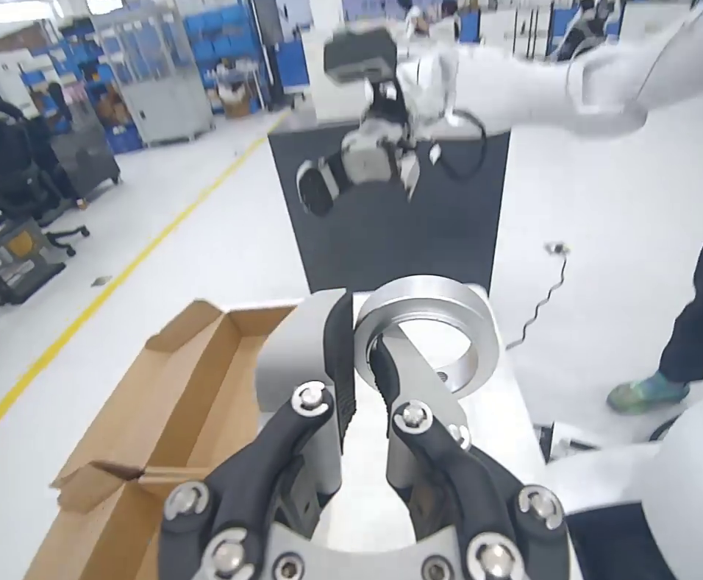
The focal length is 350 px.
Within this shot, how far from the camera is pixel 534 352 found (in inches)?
56.96

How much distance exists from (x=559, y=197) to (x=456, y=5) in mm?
4757

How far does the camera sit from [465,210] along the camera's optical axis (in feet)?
4.043

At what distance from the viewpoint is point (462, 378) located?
0.126 metres

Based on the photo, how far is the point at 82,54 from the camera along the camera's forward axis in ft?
17.791

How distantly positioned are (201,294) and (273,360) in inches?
89.60

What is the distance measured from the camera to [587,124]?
1.688 feet

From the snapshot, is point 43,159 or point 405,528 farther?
point 43,159

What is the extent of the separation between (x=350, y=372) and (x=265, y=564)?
0.063 m

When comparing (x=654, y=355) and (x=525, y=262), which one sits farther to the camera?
(x=525, y=262)

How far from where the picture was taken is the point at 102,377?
5.523 feet

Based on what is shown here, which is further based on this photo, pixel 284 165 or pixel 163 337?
pixel 284 165

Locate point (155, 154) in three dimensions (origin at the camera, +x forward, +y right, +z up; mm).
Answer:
(5378, -2895, 2002)

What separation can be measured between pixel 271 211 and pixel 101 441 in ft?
8.840

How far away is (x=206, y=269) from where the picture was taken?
2423 millimetres

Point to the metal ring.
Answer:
(450, 299)

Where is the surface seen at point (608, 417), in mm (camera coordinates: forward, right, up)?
(1160, 918, -450)

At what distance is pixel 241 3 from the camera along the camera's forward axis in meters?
5.721
